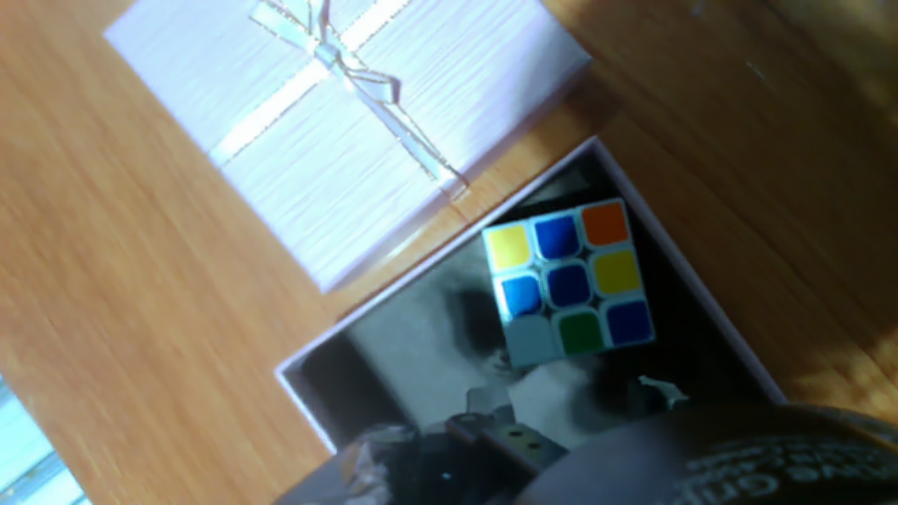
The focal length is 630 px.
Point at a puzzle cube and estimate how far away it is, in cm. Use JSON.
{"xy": [568, 293], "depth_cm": 23.9}
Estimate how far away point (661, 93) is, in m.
0.29
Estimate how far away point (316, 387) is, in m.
0.25
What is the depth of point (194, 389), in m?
0.31
